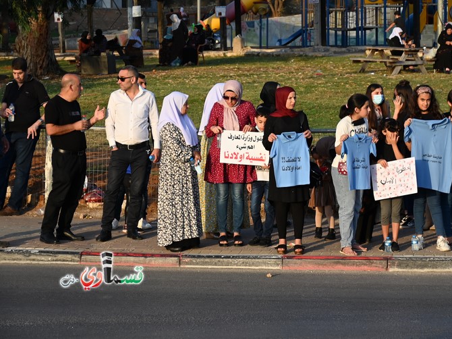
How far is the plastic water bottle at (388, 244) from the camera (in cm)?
1859.4
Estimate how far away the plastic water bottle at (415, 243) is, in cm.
1862.5
